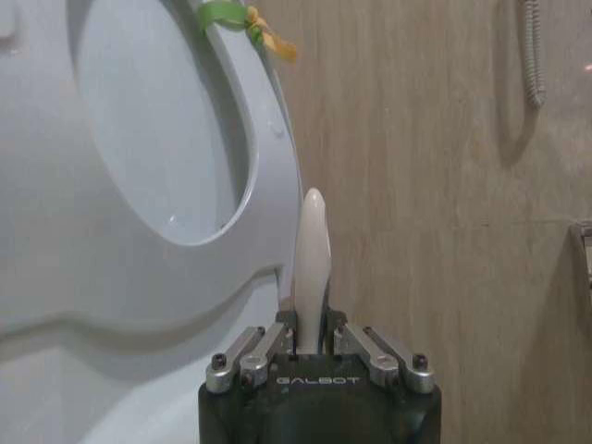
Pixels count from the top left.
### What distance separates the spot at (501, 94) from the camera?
Approx. 57.8cm.

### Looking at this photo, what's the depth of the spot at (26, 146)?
Approx. 20.9cm.

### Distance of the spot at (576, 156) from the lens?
Approx. 52.2cm.

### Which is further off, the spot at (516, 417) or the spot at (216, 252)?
The spot at (516, 417).

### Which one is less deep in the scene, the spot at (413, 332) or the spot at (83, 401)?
The spot at (83, 401).

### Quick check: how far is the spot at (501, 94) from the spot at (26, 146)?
Approx. 70.5cm.

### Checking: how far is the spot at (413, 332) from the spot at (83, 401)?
Approx. 61.7cm.

